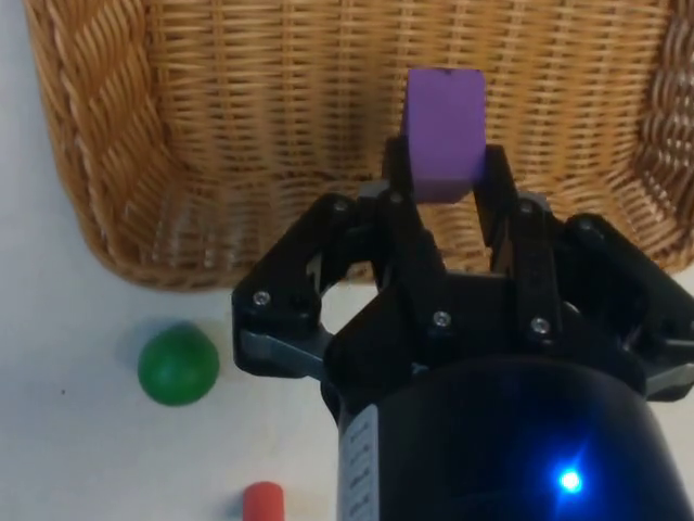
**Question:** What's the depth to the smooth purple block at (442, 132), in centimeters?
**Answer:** 21.1

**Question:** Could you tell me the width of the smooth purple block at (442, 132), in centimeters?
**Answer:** 2.5

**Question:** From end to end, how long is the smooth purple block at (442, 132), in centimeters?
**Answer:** 4.3

